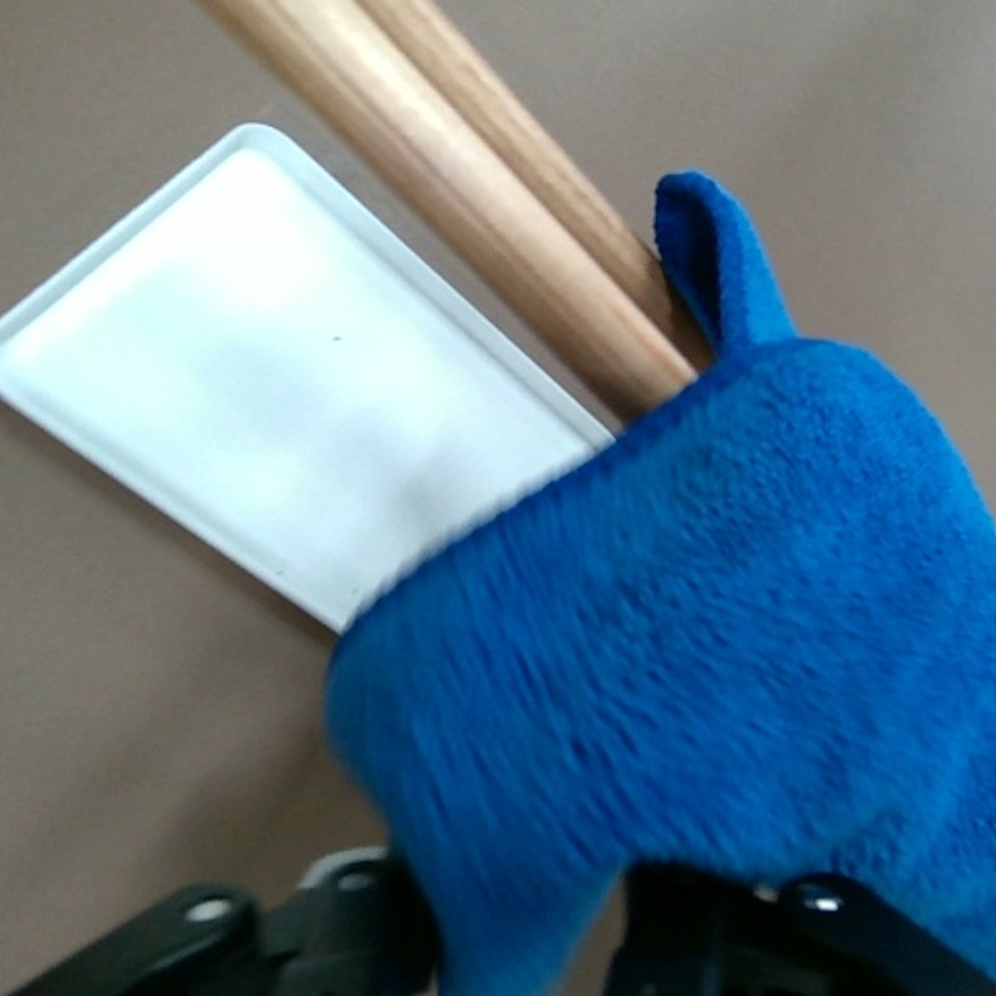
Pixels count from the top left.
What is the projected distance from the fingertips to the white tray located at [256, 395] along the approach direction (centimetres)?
6.1
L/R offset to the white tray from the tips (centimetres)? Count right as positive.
-8.1
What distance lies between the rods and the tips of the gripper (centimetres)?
11.8
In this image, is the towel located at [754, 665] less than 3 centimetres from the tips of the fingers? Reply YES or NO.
NO.
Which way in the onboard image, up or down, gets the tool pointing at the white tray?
up
